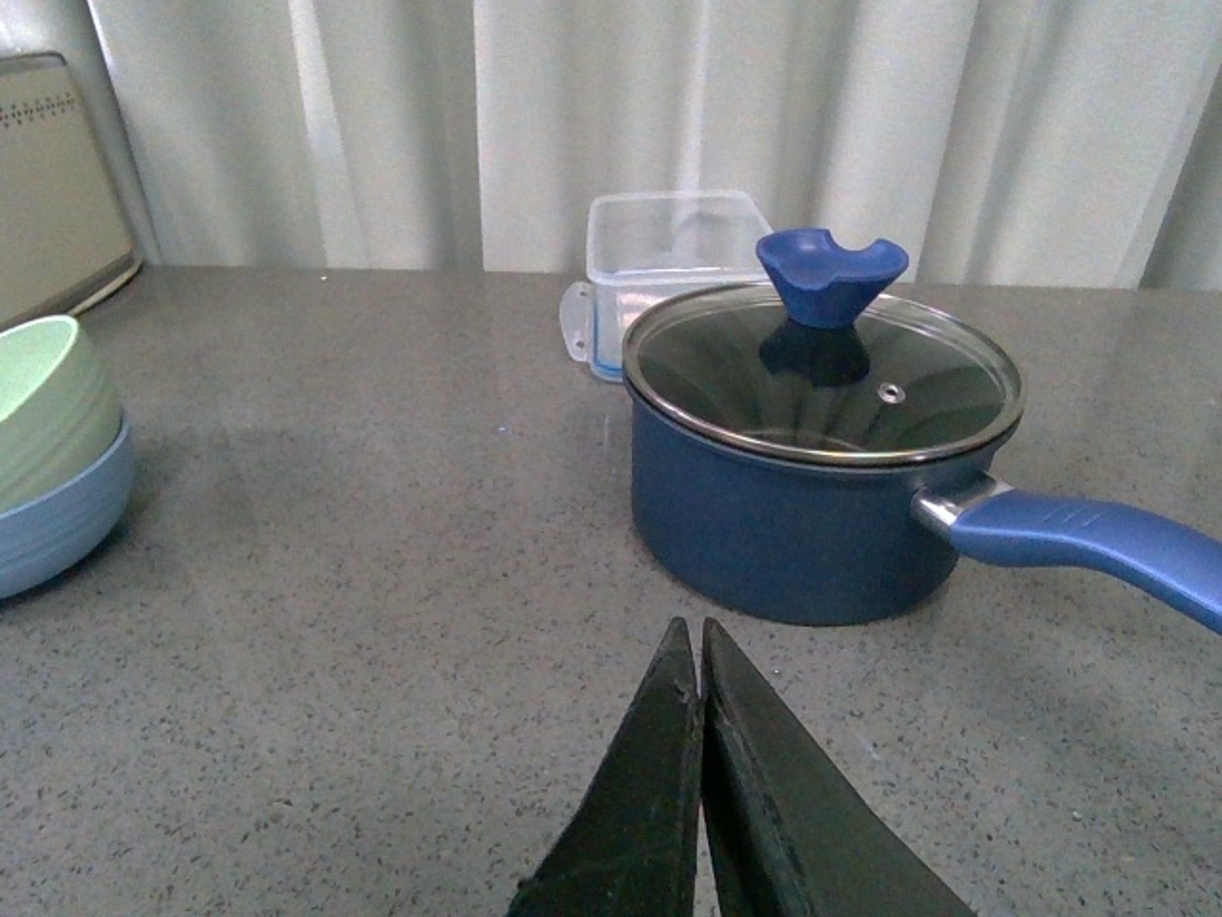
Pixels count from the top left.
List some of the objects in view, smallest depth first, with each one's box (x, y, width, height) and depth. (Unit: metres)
1. light green bowl: [0, 315, 122, 197]; 0.309 m
2. blue bowl: [0, 416, 136, 184]; 0.312 m
3. blue pot with lid: [624, 229, 598, 403]; 0.381 m
4. clear plastic container: [559, 191, 212, 191]; 0.679 m

